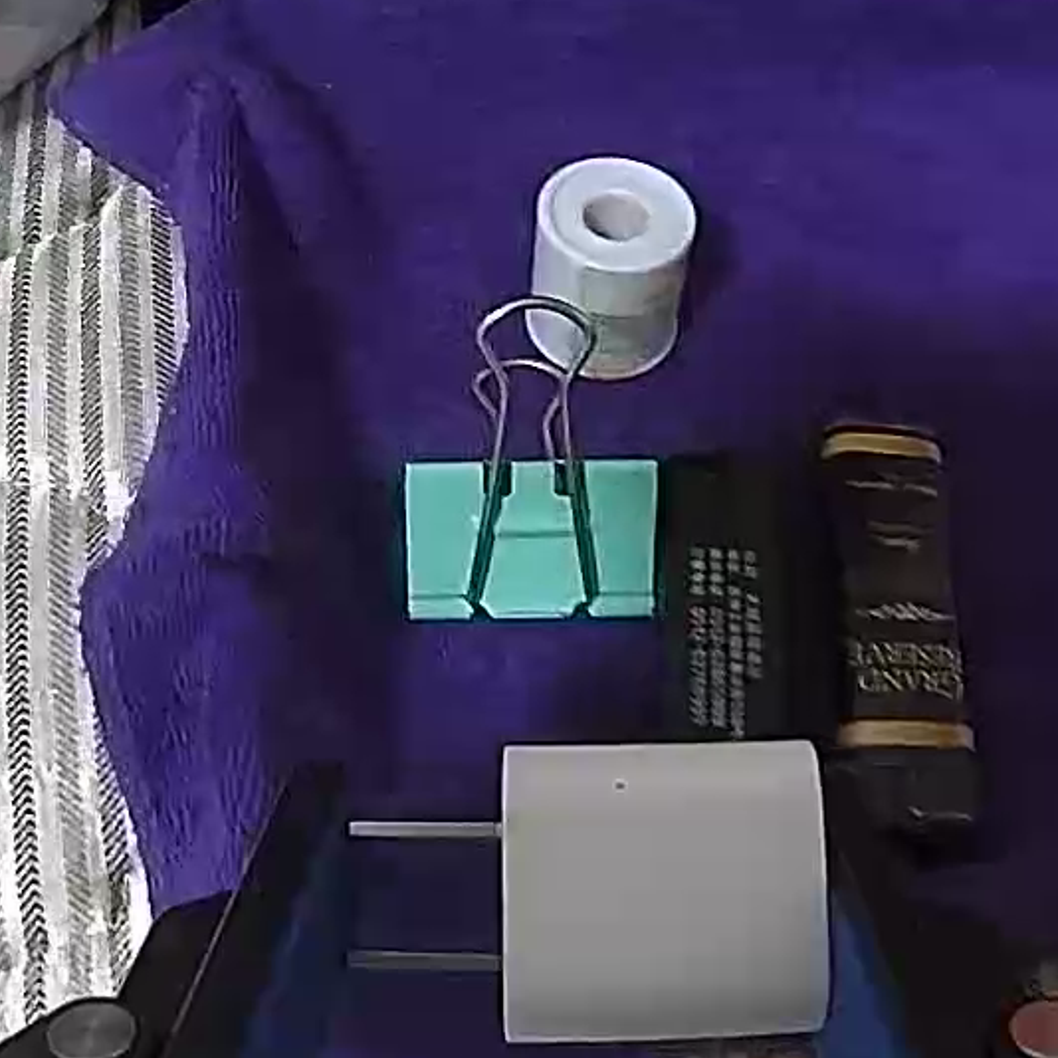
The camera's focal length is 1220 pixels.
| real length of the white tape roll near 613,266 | 0.042 metres |
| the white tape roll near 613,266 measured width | 0.027 metres |
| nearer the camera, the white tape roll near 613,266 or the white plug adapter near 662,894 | the white plug adapter |
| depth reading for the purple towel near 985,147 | 0.274 metres |
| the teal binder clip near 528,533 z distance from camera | 0.198 metres |
